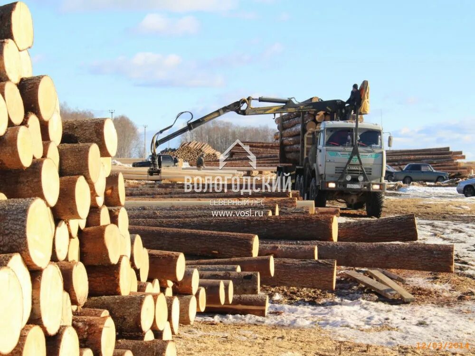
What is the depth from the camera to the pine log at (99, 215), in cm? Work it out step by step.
Edges: (85, 221), (110, 221)
Actual size across the view ≈ 21.3 cm
Apparent size = 110 - 85 = 25 px
Focal length ≈ 1120 px
Depth = focal length × actual size / apparent size = 1120 × 21.3 / 25 = 954.2 cm
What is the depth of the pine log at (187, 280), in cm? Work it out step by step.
Edges: (186, 267), (186, 295)
Actual size across the view ≈ 29.0 cm
Apparent size = 295 - 267 = 28 px
Depth = focal length × actual size / apparent size = 1120 × 29.0 / 28 = 1160.0 cm
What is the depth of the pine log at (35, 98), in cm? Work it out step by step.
Edges: (42, 75), (42, 121)
Actual size across the view ≈ 34.4 cm
Apparent size = 121 - 75 = 46 px
Depth = focal length × actual size / apparent size = 1120 × 34.4 / 46 = 837.6 cm
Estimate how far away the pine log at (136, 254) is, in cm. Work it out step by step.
Edges: (136, 234), (136, 270)
Actual size across the view ≈ 34.2 cm
Apparent size = 270 - 234 = 36 px
Depth = focal length × actual size / apparent size = 1120 × 34.2 / 36 = 1064.0 cm
